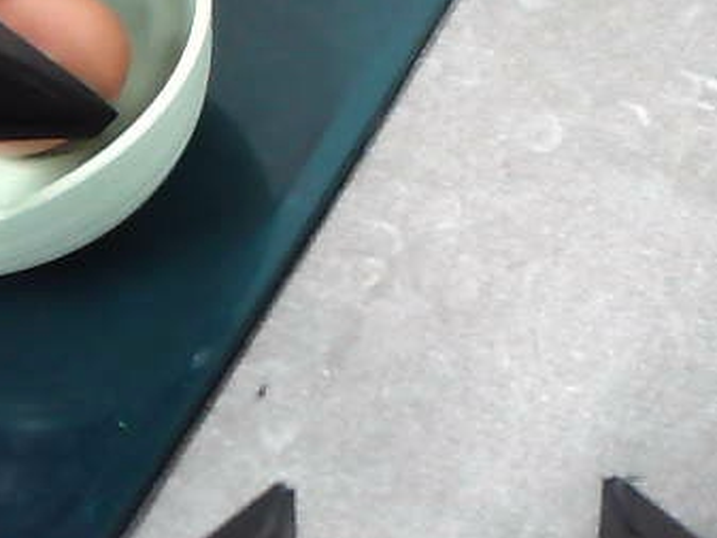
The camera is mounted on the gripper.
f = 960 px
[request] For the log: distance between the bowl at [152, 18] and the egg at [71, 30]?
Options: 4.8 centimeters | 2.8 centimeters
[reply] 2.8 centimeters
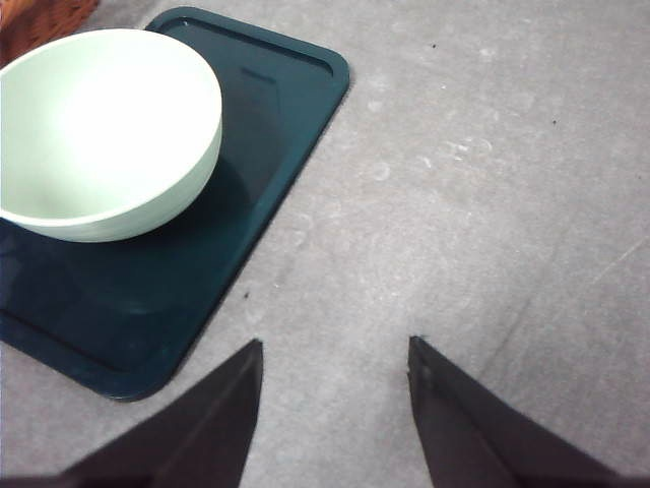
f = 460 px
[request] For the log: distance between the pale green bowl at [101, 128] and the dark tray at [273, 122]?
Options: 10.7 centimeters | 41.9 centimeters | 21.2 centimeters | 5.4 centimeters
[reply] 10.7 centimeters
